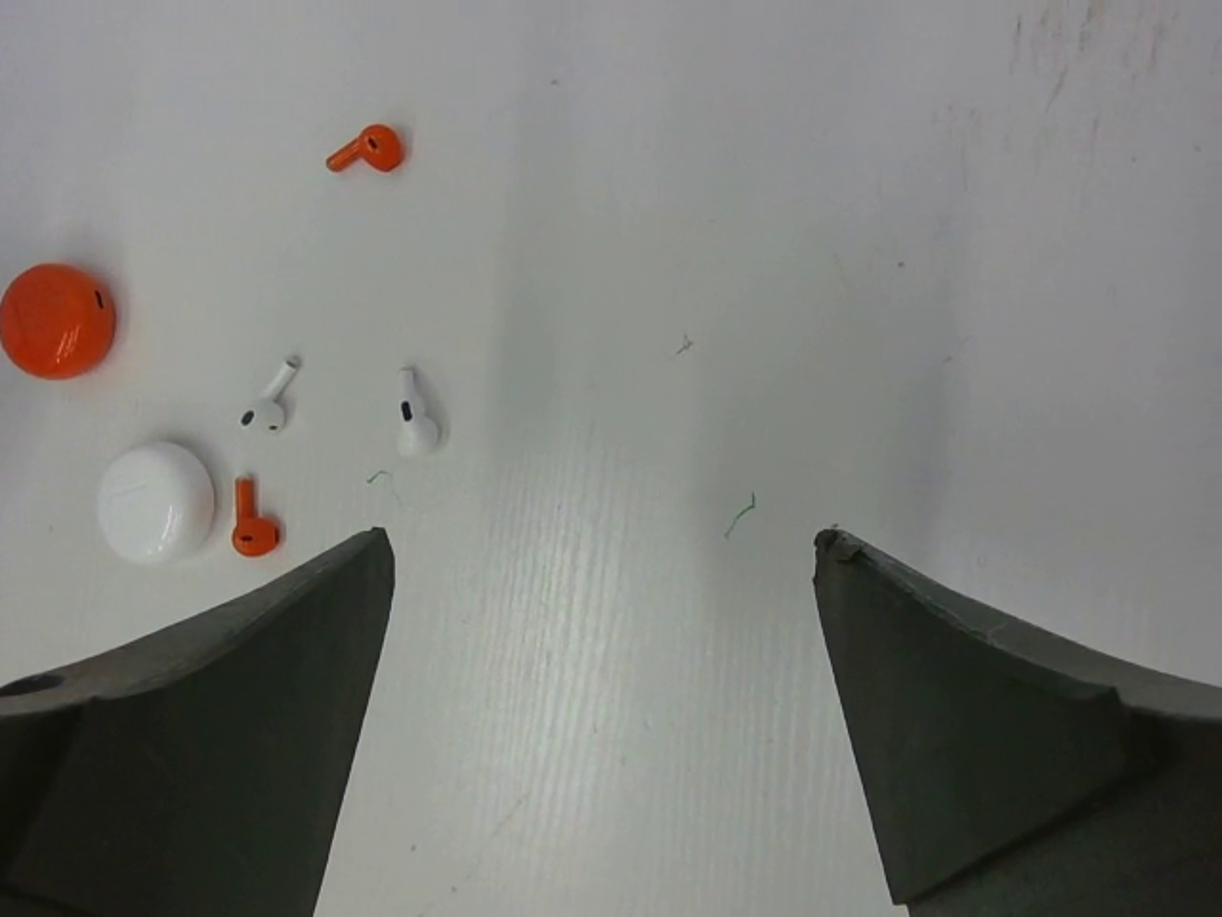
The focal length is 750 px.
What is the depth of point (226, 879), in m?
0.09
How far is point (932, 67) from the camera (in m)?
0.23
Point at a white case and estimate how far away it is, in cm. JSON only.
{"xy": [155, 501], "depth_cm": 28.5}
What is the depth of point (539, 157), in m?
0.27
